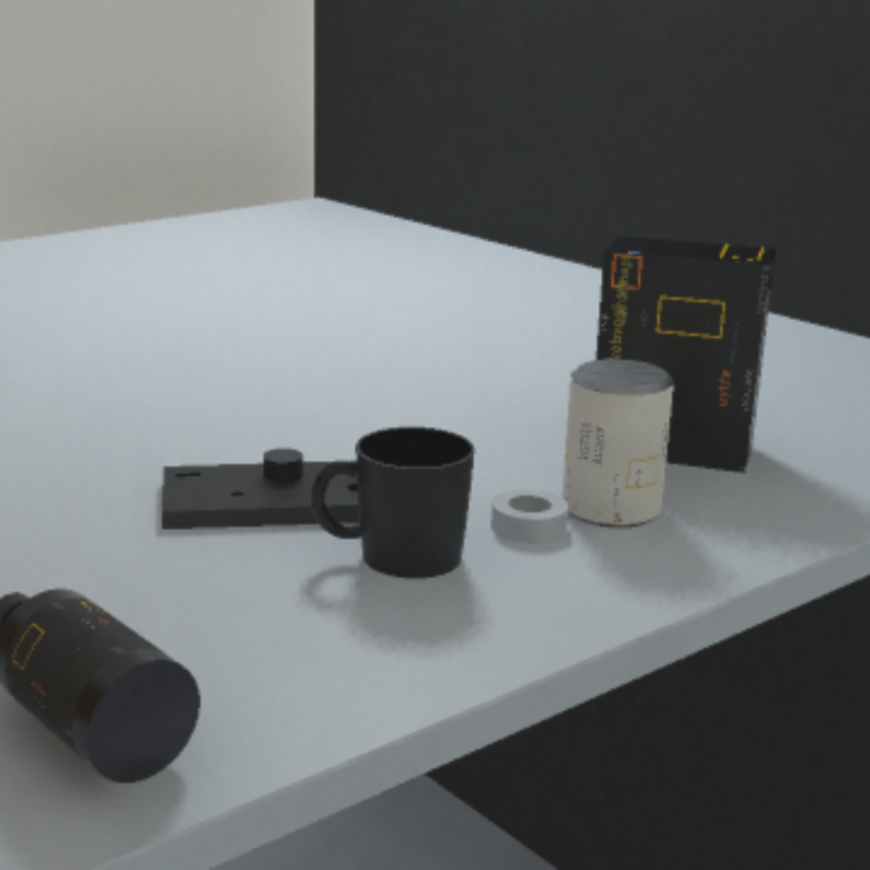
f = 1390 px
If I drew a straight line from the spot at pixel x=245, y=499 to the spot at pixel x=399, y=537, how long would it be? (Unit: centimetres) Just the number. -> 15.3
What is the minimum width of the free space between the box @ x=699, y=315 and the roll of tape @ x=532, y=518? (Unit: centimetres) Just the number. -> 14.1
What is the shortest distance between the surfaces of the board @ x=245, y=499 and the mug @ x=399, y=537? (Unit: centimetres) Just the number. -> 2.5
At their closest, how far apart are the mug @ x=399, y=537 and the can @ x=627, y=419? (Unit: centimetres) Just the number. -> 9.9
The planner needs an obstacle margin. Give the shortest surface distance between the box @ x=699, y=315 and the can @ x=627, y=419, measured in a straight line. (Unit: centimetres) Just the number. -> 7.7
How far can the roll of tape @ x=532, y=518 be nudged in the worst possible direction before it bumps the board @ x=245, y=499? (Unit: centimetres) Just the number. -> 6.8
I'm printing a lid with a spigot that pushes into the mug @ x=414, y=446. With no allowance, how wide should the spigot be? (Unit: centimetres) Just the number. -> 7.7
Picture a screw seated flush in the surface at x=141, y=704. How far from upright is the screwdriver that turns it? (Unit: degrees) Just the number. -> 90
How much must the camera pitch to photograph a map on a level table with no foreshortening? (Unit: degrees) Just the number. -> 70
